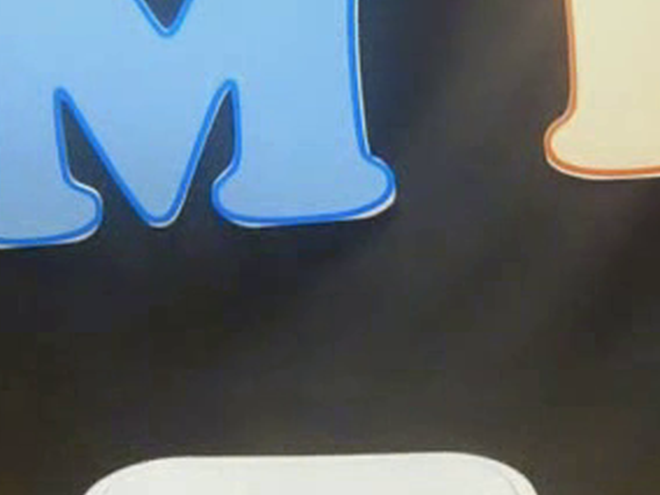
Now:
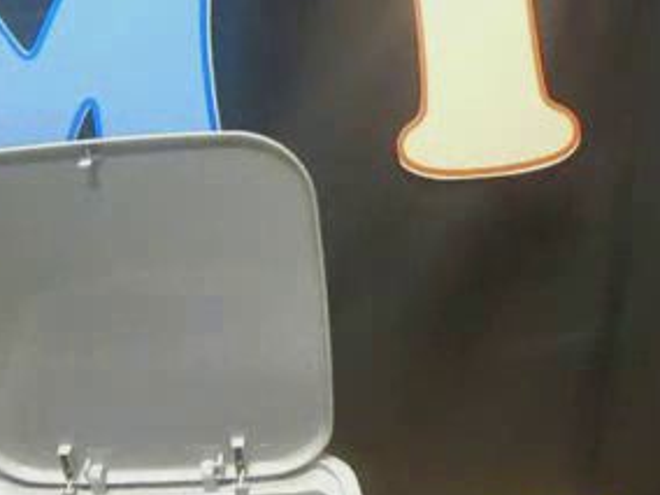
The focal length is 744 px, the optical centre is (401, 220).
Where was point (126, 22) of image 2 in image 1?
[271, 2]
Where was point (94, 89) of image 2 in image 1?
[234, 70]
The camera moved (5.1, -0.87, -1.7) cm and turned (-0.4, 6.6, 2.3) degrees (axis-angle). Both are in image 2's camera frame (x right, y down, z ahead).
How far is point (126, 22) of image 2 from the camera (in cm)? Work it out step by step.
In image 1: (271, 2)
Lens distortion: too large to triangulate
Depth ~ 54.8 cm
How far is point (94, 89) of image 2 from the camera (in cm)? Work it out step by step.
In image 1: (234, 70)
Lens distortion: too large to triangulate
Depth ~ 54.7 cm
